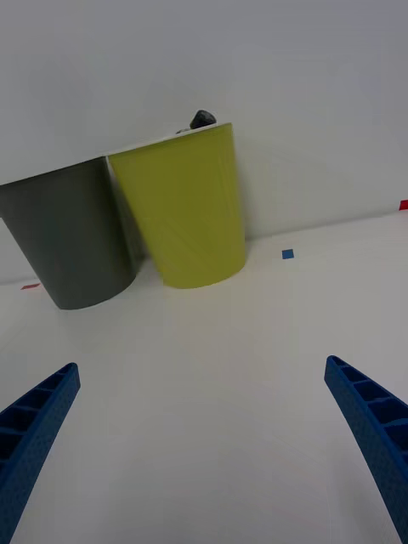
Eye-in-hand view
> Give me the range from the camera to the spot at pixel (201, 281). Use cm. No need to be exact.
around 54 cm
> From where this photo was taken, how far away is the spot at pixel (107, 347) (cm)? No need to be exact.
around 45 cm
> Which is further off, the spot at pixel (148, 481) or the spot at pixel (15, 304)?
the spot at pixel (15, 304)
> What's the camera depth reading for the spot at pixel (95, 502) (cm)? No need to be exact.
around 26 cm
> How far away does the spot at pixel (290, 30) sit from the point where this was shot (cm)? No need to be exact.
around 52 cm
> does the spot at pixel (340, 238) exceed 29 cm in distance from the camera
yes
